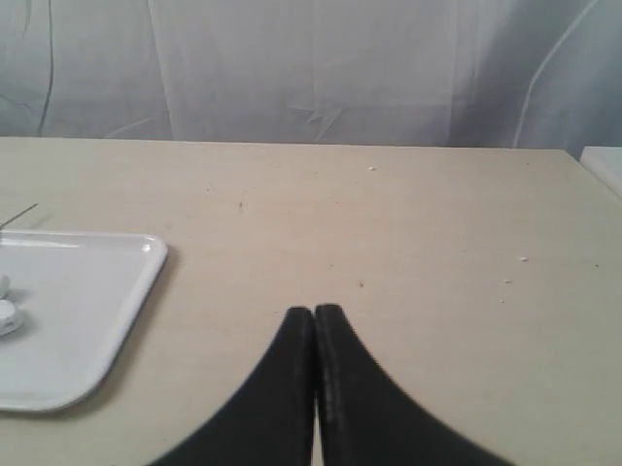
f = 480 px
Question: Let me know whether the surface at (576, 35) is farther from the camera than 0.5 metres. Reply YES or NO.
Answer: YES

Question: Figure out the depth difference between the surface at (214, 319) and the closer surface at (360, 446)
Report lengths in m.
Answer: 0.314 metres.

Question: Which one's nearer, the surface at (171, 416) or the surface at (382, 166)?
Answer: Closer: the surface at (171, 416)

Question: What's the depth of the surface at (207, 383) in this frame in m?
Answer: Depth: 0.325 metres.

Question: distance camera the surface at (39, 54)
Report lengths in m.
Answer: About 0.789 metres from the camera.

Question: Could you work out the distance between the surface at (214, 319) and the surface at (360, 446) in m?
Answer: It comes to 0.329 metres.

